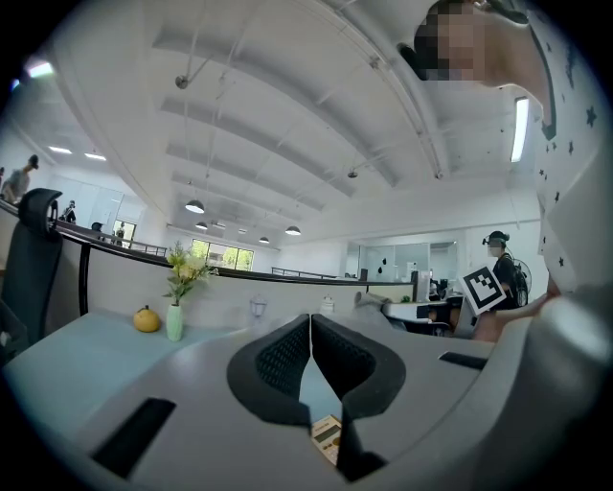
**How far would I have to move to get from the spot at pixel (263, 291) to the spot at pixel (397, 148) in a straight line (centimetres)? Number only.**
349

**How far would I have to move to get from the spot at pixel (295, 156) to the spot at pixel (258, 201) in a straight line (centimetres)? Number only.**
255

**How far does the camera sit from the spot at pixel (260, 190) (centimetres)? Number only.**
453

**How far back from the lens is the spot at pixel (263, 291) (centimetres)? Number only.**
67

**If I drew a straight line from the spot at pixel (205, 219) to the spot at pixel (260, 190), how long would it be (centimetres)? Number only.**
264

